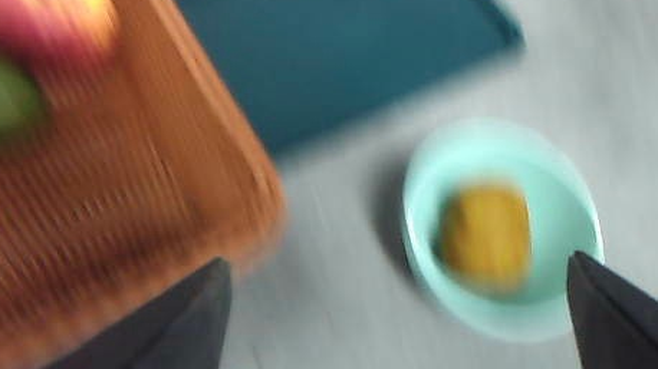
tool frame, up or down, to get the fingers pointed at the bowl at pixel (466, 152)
For pointing at the bowl at pixel (466, 152), the required vertical shift in the gripper frame is down.
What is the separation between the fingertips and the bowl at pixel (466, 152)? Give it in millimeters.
It measures 297 mm.
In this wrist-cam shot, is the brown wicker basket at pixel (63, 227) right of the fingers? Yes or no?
No.
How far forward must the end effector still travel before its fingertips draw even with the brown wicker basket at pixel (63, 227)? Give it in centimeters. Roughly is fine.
Roughly 20 cm.
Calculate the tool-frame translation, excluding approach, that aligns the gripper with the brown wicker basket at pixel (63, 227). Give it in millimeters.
The gripper should go 181 mm left and 106 mm down.
